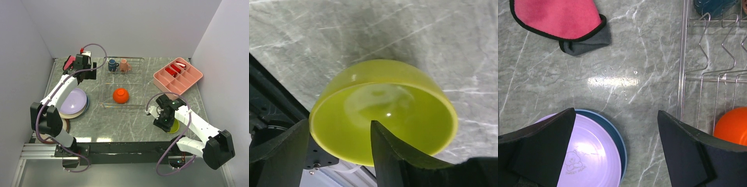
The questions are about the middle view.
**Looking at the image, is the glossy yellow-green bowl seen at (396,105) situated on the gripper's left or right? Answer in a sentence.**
To line up with the glossy yellow-green bowl seen at (396,105), the gripper must shift right.

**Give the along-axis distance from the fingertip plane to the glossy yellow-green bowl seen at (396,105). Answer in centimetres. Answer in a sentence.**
Along where the gripper points, the separation between its tips and the glossy yellow-green bowl seen at (396,105) is 4.0 centimetres.

